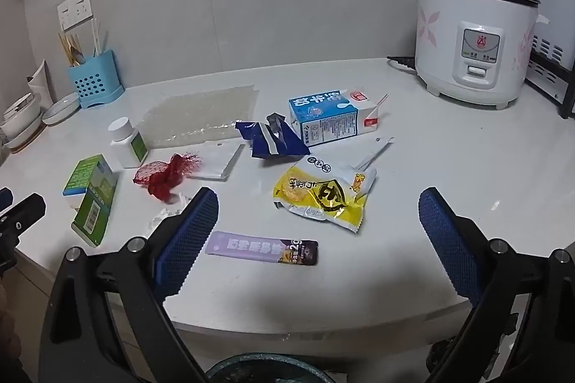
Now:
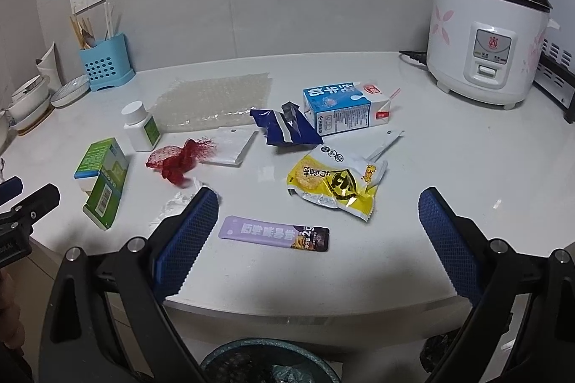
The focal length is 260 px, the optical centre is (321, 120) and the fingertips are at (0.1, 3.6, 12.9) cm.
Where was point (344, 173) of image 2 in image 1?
[331, 184]
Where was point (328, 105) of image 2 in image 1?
[313, 114]
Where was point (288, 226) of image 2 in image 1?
[275, 240]
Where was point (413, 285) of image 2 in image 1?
[411, 293]
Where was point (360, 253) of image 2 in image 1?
[351, 265]
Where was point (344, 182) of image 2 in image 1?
[331, 193]
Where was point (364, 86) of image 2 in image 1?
[350, 93]
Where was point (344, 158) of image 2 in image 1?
[332, 168]
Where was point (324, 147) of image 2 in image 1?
[310, 158]
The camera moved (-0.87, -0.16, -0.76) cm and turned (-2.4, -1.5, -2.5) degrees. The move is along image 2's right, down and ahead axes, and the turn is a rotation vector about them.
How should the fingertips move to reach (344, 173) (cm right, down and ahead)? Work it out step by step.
Match in image 1: (331, 184)
Lens distortion: small
Without the rotation = (331, 184) rotated by (2.4, 1.5, 2.5) degrees = (335, 173)
Shift in x = 335 - 344 = -9 px, too small to triangulate
Depth ≈ 25.4 cm
Right of the camera = (x - centre x) × depth / focal length = (344 - 321) × 25.4 / 260 = 2.2 cm
Down from the camera = (y - centre y) × depth / focal length = (173 - 120) × 25.4 / 260 = 5.2 cm
Offset = (right, down, depth) - fingertips = (2.2, 5.2, 25.4) - (0.1, 3.6, 12.9) = (2.1, 1.6, 12.5) cm
Between the fingers? no
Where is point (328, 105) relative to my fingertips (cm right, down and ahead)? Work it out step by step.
Match in image 1: (313, 114)
Lens distortion: small
Without the rotation = (313, 114) rotated by (2.4, 1.5, 2.5) degrees = (320, 103)
Shift in x = 320 - 328 = -8 px, too small to triangulate
Depth ≈ 32.8 cm
Right of the camera = (x - centre x) × depth / focal length = (328 - 321) × 32.8 / 260 = 0.9 cm
Down from the camera = (y - centre y) × depth / focal length = (105 - 120) × 32.8 / 260 = -1.9 cm
Offset = (right, down, depth) - fingertips = (0.9, -1.9, 32.8) - (0.1, 3.6, 12.9) = (0.8, -5.5, 19.9) cm
Between the fingers? no
